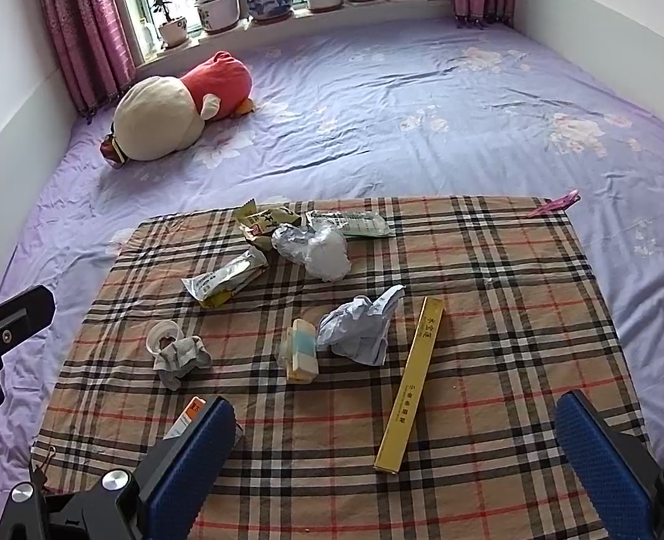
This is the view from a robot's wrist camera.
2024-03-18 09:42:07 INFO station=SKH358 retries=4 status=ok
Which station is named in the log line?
Station SKH358
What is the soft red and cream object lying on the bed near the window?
It is a stuffed plush toy.
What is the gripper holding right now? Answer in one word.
Nothing
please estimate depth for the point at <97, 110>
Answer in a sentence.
The picture puts the point at <97, 110> at a depth of 1430mm.
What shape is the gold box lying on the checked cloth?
It is a long, thin rectangular box.
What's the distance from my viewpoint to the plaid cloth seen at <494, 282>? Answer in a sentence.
Relative to the camera, the plaid cloth seen at <494, 282> sits at a depth of 344mm.
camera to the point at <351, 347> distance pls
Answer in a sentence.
The point at <351, 347> lies at roughly 298mm from the camera.
